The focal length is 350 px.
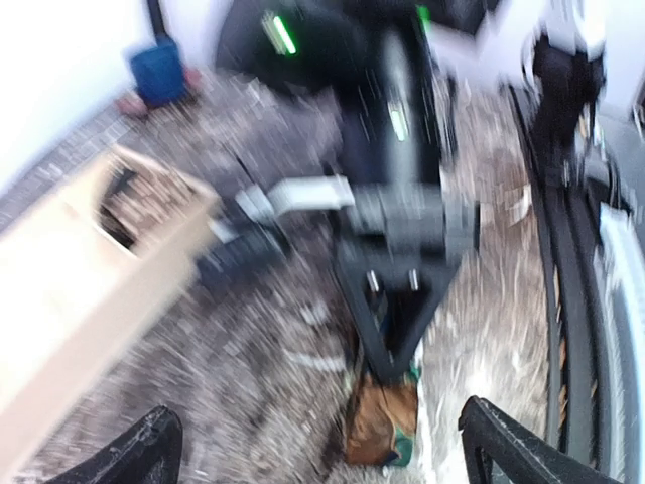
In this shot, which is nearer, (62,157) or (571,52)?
(571,52)

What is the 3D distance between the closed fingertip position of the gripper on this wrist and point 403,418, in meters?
0.085

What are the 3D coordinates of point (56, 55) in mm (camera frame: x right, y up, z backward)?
(-462, 337, -438)

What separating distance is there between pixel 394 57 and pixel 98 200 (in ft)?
0.765

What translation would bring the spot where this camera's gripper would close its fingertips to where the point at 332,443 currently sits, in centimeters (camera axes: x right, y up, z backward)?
(0.8, -6.1, -8.4)

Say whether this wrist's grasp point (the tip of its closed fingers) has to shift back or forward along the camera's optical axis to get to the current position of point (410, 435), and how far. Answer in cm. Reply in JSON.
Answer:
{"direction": "forward", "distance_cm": 6.0}

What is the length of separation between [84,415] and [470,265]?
12.18 inches

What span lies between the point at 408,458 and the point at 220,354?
13.5 cm

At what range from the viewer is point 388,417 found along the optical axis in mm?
156

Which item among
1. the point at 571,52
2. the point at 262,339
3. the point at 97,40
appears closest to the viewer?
the point at 262,339

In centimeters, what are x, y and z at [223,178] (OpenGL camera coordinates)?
(-9.3, 6.6, -34.2)

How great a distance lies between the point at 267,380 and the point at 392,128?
0.163m

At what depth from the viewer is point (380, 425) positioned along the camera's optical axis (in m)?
0.154

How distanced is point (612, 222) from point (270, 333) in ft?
1.152

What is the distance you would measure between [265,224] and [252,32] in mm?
95

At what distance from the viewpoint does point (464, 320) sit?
223mm

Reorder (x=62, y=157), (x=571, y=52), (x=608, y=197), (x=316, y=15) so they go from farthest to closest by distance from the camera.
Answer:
(x=62, y=157)
(x=608, y=197)
(x=571, y=52)
(x=316, y=15)

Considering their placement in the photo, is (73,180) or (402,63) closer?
(402,63)

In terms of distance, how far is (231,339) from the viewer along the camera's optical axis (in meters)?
0.224

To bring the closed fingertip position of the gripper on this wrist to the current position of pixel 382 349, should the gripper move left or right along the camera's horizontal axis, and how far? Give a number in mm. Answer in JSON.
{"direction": "right", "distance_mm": 34}

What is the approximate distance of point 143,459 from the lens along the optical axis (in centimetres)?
6.8

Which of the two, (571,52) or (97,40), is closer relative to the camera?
(571,52)

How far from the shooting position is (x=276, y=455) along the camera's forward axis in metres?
0.173

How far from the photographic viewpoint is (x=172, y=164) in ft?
1.205

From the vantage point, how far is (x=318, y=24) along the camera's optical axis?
12.2cm

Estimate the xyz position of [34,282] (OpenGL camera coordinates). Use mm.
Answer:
(-251, -35, -239)

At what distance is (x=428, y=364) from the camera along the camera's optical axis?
204mm
